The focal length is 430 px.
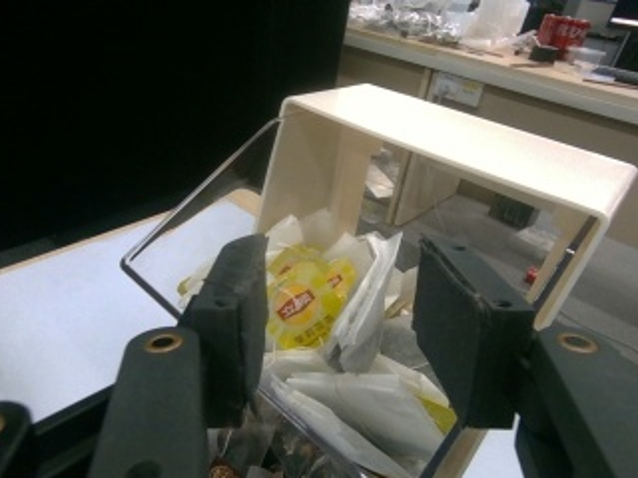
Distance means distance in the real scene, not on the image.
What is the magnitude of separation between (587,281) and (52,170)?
1.832 metres

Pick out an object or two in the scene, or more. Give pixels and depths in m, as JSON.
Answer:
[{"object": "pale paper packet", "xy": [369, 299], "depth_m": 0.127}, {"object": "cream cover", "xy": [461, 150], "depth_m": 0.167}, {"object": "yellow-labelled sachet", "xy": [310, 299], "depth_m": 0.156}]

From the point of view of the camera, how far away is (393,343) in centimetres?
17.5

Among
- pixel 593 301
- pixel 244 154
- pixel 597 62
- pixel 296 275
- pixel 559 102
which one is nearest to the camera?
pixel 296 275

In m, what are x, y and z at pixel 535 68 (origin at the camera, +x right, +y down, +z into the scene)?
(0.661, -0.522, 1.343)

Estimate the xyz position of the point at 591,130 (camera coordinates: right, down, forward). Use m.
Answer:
(0.784, -0.314, 1.272)

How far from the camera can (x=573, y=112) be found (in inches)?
50.42

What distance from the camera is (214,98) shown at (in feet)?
3.833

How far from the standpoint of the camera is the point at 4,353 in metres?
0.351

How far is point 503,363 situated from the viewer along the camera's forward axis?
2.95 inches

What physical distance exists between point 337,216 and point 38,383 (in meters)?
0.278

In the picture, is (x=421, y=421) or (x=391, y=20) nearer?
(x=421, y=421)

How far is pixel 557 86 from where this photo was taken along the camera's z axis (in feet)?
4.147

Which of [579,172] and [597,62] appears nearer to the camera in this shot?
[579,172]

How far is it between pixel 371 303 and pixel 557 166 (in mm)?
94

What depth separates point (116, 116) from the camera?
3.340 feet

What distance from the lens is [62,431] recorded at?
6.0 cm

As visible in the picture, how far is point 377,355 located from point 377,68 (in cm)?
159.6
